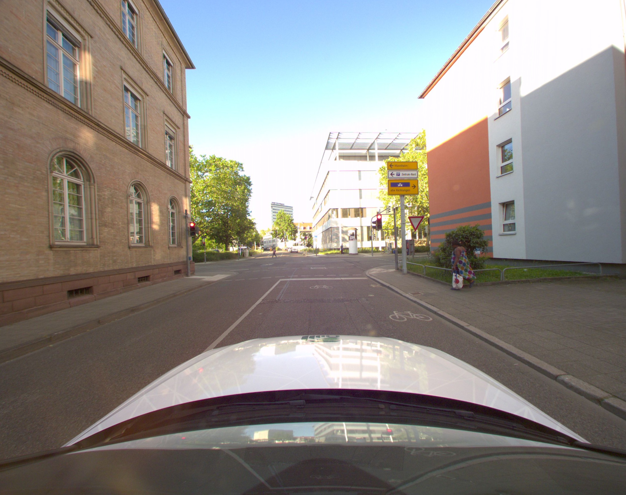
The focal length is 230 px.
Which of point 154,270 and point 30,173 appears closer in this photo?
point 30,173

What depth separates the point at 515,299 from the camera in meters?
5.68

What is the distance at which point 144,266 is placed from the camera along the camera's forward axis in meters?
10.4

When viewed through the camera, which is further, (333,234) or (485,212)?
(333,234)

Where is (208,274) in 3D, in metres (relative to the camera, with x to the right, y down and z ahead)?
(-7.27, 1.84, 15.57)

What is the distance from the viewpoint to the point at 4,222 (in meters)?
5.35

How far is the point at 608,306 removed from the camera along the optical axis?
15.5ft

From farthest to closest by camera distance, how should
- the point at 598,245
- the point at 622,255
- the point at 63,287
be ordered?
1. the point at 598,245
2. the point at 622,255
3. the point at 63,287

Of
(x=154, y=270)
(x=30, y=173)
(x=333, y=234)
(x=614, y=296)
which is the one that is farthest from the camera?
(x=333, y=234)

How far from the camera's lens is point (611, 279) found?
23.9 feet

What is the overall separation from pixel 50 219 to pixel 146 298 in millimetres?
3275

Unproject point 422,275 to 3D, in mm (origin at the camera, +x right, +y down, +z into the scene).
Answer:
(4437, 1244, 9883)

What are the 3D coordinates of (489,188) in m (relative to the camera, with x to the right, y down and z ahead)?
(8.75, -2.88, 11.87)

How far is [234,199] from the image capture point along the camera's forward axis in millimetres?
33570

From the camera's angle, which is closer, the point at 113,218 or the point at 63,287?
the point at 63,287

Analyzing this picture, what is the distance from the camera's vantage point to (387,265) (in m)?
17.1

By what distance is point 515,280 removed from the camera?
24.6 ft

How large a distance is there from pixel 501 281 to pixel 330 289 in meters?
5.53

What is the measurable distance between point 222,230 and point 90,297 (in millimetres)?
39920

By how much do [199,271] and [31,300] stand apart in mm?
13130

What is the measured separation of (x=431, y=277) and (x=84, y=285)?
38.7ft

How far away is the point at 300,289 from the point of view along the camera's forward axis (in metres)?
8.61

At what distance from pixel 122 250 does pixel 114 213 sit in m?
1.39
